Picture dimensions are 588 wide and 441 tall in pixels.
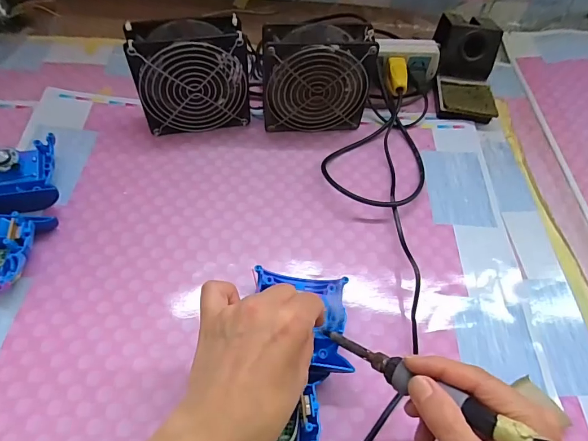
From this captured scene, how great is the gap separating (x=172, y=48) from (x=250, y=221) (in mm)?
189

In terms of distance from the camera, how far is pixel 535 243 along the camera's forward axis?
416mm

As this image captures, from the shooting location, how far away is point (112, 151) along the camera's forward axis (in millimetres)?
453

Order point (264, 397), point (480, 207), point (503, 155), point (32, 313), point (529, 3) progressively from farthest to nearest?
point (529, 3) > point (503, 155) > point (480, 207) > point (32, 313) > point (264, 397)

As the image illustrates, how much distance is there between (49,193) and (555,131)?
603mm

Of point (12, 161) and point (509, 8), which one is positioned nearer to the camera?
point (12, 161)

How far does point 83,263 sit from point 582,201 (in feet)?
1.793

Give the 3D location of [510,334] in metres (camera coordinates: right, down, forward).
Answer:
(0.199, 0.104, 0.359)

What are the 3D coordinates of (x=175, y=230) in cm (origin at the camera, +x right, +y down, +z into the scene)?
(-12.1, 1.1, 40.0)

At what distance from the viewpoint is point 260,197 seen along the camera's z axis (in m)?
0.432

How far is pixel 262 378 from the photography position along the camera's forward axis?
220mm

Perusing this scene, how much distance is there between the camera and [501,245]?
0.412 metres

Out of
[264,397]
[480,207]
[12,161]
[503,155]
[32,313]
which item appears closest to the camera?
[264,397]

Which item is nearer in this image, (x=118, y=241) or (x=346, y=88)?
(x=118, y=241)

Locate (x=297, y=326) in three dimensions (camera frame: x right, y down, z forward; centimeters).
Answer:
(0.2, 6.4, 23.5)

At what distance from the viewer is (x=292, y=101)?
0.449 metres

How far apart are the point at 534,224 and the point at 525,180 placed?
0.063 m

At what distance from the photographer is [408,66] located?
0.525 m

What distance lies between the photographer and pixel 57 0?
562 mm

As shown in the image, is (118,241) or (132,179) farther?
(132,179)

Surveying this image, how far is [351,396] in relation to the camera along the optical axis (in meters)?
0.323

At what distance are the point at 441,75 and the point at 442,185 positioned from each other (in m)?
0.183

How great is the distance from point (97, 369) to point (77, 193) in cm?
19.3
